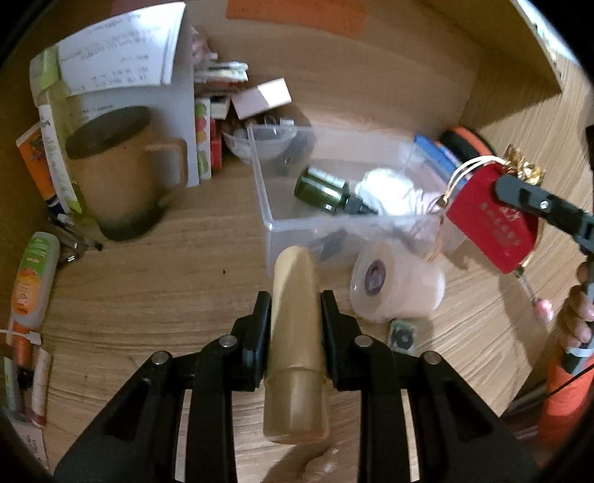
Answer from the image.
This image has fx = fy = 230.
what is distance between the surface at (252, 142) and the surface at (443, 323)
Approx. 10.6 in
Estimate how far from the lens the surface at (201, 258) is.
Approx. 7.7 in
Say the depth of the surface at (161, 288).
Approx. 6.6 in
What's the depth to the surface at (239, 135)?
Approx. 10.0 in
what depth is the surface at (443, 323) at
Approx. 7.5 in
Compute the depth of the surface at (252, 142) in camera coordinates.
Approx. 8.1 in
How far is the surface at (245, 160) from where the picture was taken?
Approx. 11.5 in
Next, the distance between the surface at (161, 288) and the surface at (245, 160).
Approx. 7.9 in
